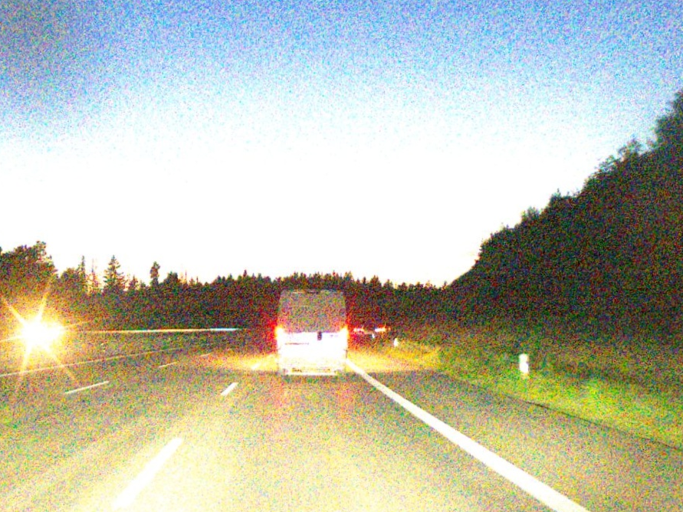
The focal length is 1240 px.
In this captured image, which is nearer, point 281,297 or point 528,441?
point 528,441

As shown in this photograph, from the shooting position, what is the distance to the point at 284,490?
38.8ft

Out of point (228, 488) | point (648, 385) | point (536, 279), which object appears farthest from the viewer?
point (536, 279)

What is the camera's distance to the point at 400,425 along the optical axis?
64.5 feet

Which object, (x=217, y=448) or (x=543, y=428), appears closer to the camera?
(x=217, y=448)

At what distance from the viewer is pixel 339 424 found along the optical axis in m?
19.4

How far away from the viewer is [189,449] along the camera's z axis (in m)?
15.3

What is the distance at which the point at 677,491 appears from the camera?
12.1 m

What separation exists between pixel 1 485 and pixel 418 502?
3983mm

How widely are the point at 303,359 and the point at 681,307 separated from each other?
10548 millimetres

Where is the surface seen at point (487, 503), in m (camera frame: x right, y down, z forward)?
(1.29, 2.10, 10.98)

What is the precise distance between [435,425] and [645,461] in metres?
5.35

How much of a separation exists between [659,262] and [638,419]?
30.0 metres

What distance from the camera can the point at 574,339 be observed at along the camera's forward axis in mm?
40259

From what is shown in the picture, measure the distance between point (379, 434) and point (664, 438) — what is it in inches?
160

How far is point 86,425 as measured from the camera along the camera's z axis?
60.6ft

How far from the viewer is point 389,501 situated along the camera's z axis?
11027mm

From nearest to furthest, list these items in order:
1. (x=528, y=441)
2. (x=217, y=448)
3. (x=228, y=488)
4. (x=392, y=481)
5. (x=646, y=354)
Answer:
(x=228, y=488), (x=392, y=481), (x=217, y=448), (x=528, y=441), (x=646, y=354)

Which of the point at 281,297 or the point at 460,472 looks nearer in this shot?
the point at 460,472

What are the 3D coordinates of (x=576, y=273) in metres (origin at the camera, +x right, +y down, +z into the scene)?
(12.01, 0.89, 64.12)

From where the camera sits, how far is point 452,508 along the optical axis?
1065cm

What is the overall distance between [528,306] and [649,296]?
76.2 feet

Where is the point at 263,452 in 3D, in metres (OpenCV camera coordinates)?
(-0.95, 2.30, 15.04)
